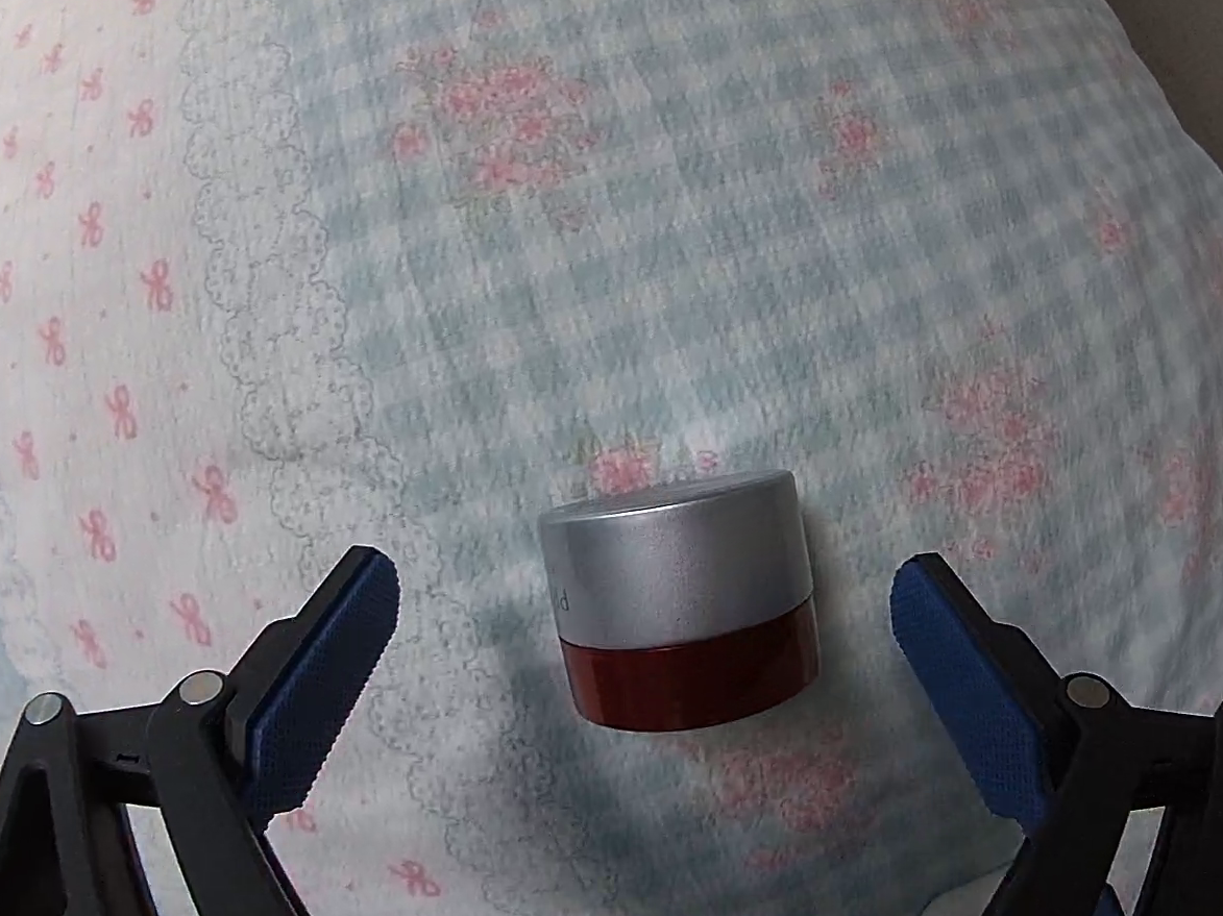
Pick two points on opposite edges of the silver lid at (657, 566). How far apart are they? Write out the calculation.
Physical size ≈ 4.8 cm
Edges: (549, 586), (804, 540)
Size in pixels = √((804 - 549)² + (586 - 540)²) = 259 px
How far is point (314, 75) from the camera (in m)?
0.15
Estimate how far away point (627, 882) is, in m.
0.14
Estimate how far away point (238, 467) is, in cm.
14.2
